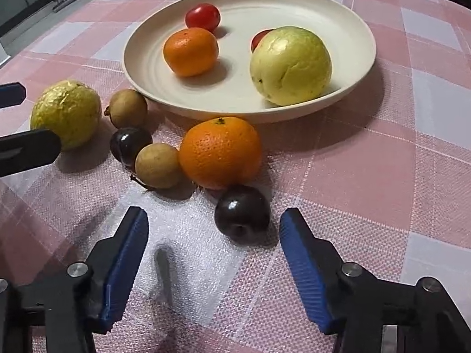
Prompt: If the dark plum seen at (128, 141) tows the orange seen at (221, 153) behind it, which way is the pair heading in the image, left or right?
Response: left

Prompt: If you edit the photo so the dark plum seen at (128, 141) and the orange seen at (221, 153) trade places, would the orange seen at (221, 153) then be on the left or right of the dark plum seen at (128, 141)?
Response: left

